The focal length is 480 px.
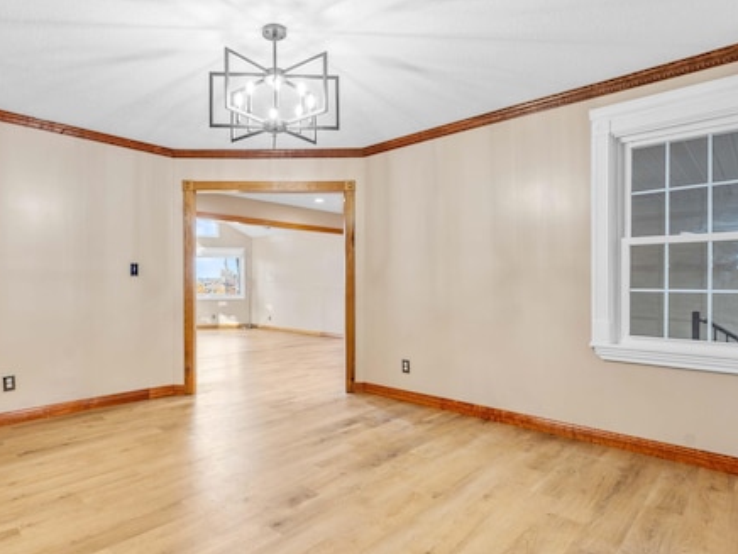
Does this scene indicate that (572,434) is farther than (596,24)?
Yes

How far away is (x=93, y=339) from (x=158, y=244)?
1067 mm

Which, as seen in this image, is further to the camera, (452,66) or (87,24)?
(452,66)

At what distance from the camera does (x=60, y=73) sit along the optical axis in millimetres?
2944

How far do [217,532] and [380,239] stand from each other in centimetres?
323

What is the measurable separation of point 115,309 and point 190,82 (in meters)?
2.18

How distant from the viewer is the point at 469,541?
7.06ft

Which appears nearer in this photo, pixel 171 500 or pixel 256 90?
pixel 171 500

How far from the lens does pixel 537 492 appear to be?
2.70 metres

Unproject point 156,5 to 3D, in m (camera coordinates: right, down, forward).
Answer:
(-1.03, -1.31, 2.30)

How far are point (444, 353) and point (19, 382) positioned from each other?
11.7 feet

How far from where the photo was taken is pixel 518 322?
3.96m

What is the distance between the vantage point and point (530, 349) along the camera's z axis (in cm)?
390

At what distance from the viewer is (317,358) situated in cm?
708

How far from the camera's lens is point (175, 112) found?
3.65 metres

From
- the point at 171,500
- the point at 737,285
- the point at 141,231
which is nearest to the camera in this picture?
the point at 171,500

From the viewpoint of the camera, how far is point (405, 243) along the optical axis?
4.63 meters

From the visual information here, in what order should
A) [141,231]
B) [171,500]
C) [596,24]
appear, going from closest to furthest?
1. [171,500]
2. [596,24]
3. [141,231]

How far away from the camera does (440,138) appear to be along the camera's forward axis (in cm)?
442

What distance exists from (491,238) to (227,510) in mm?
2898

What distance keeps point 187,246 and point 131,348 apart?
112cm

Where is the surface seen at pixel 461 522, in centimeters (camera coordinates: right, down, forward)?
(43, 117, 231)

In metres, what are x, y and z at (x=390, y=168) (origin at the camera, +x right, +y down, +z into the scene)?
(0.17, -1.02, 4.75)
